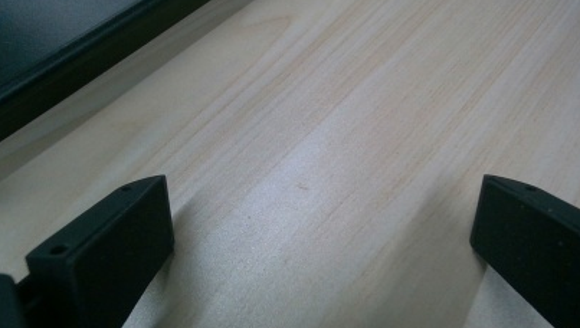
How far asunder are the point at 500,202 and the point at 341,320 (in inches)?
2.27

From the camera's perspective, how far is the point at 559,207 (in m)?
0.067

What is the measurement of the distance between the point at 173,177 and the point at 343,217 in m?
0.068

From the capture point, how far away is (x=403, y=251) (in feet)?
0.355

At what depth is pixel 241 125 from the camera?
0.138 metres

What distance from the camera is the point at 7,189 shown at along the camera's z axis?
121 millimetres

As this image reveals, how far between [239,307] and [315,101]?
0.091m

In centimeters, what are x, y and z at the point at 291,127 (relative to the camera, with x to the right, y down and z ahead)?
(0.1, -1.6, 13.6)

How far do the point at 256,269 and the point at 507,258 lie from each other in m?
0.073

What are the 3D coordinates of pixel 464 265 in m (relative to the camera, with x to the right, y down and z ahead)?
(0.060, 0.035, 0.106)

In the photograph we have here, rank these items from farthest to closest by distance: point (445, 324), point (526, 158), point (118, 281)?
point (526, 158)
point (445, 324)
point (118, 281)

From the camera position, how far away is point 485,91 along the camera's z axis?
0.145 m

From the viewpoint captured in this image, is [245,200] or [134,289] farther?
[245,200]

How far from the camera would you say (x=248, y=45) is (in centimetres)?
16.2

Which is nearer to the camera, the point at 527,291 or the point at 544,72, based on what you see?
the point at 527,291

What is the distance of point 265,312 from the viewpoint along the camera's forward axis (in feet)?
0.330

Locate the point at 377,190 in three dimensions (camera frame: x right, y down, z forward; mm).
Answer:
(34, 10, 120)

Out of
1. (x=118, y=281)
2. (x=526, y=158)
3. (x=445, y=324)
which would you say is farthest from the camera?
(x=526, y=158)

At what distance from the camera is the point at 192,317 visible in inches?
3.89

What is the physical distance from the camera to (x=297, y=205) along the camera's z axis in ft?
0.388

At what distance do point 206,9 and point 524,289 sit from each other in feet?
0.602

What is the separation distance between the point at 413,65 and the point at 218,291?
13.3 cm

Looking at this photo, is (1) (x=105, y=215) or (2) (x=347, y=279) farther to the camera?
(2) (x=347, y=279)
